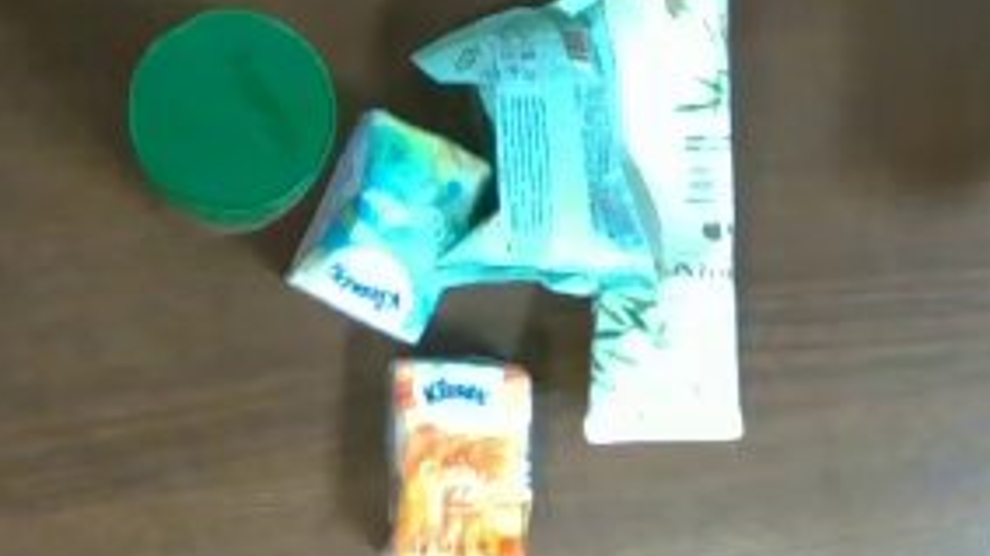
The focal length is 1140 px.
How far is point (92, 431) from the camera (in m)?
0.417
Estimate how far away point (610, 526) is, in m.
0.449
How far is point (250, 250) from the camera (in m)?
0.438
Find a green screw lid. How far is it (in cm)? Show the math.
Pixel: (232, 103)
Endpoints: (232, 12), (232, 229)
Size in pixels = 229 - 12 = 217 px
True size ≈ 6.9 cm
Distance from the camera = focal length * true size / size in pixels = 1140 * 6.9 / 217 = 36.2 cm
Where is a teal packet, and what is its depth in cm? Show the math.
Pixel: (404, 190)
Endpoints: (351, 313), (431, 135)
Size in pixels = sqrt((431 - 351)^2 + (313 - 135)^2) = 195 px
True size ≈ 7.2 cm
Distance from the camera = focal length * true size / size in pixels = 1140 * 7.2 / 195 = 42.1 cm
